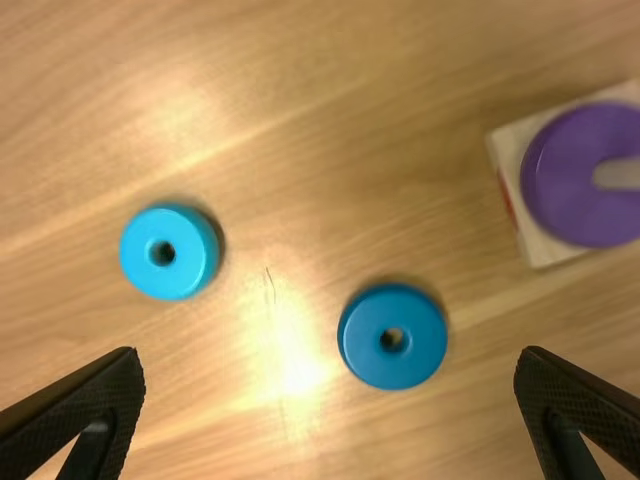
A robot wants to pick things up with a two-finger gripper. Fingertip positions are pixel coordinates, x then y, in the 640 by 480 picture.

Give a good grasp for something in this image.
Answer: [[323, 350], [458, 315]]

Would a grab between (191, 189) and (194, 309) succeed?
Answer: Yes

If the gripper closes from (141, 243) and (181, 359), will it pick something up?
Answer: No

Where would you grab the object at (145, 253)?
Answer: [[156, 191], [194, 310]]

